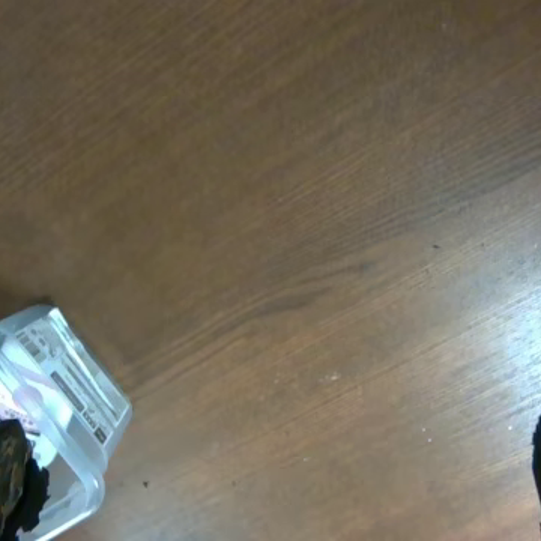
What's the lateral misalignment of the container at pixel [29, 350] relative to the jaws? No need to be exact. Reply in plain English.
Laterally, the container at pixel [29, 350] lies away from the gripper tips by 15 centimeters to the left.

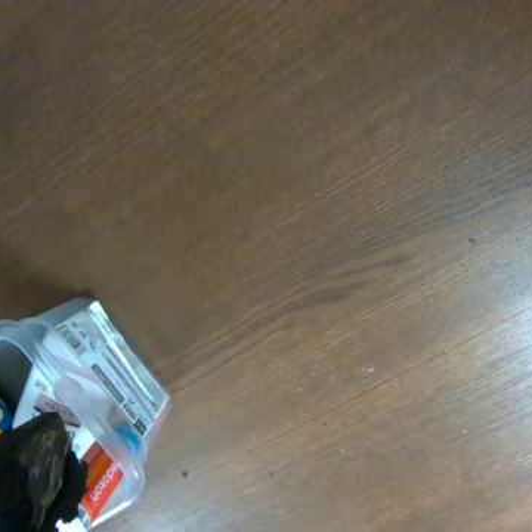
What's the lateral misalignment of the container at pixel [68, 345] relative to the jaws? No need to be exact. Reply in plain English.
Laterally, the container at pixel [68, 345] lies away from the gripper tips by 14 centimeters to the left.

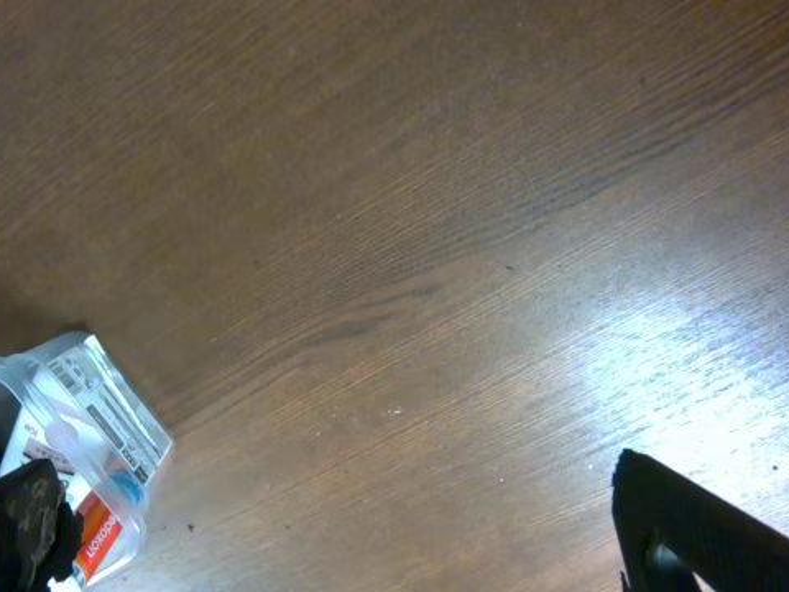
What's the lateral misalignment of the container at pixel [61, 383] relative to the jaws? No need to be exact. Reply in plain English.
Laterally, the container at pixel [61, 383] lies away from the gripper tips by 14 centimeters to the left.

